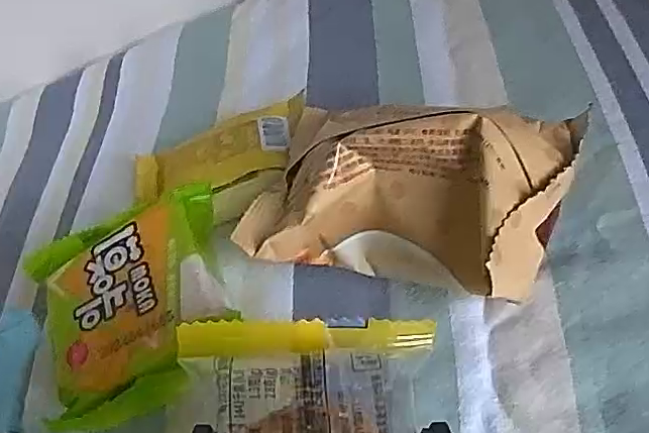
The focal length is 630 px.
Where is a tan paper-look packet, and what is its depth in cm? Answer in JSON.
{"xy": [443, 197], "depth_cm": 17.2}
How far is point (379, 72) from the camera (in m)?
0.252
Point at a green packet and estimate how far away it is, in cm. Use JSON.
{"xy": [123, 279], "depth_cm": 19.5}
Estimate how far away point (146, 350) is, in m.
0.179
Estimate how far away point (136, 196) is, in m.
0.238
